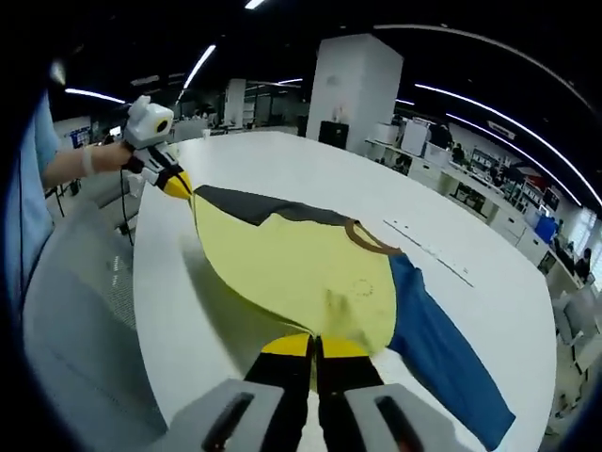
What distance separates the spot at pixel [162, 262] from the camera, in inches?
Answer:
Roughly 11.0 inches.
What distance separates the spot at pixel [460, 314] from the camera, in inches?
Answer:
Roughly 10.8 inches.
What distance separates the spot at pixel [420, 311] from the camera, in inches?
Answer:
Roughly 10.6 inches.
